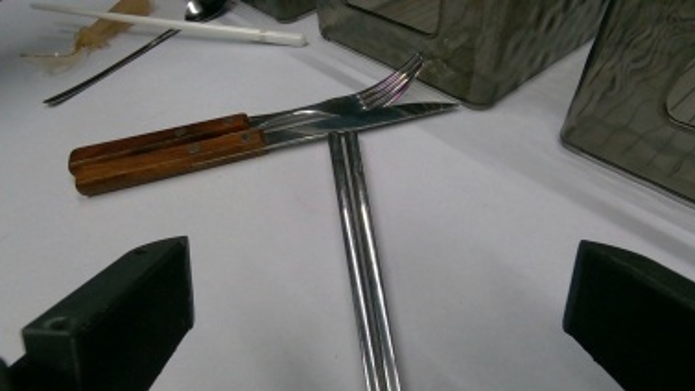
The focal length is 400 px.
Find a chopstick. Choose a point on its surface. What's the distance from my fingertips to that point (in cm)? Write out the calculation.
Where the fingertips would meet: at (368, 244), depth ≈ 11.2 cm
Chopstick: at (382, 377), depth ≈ 13.1 cm
Forward = object depth - fingertip depth = 13.1 - 11.2 = 1.9 cm
Right of the fingertips ≈ 0.6 cm
Down from the fingertips ≈ 4.4 cm
Total distance = √(forward² + right² + down²) = √(1.9² + 0.6² + 4.4²) = 4.8 cm
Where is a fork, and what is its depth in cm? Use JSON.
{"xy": [378, 96], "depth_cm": 23.1}
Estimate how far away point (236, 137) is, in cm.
21.0
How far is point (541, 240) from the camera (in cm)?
16.1
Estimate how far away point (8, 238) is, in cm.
19.3
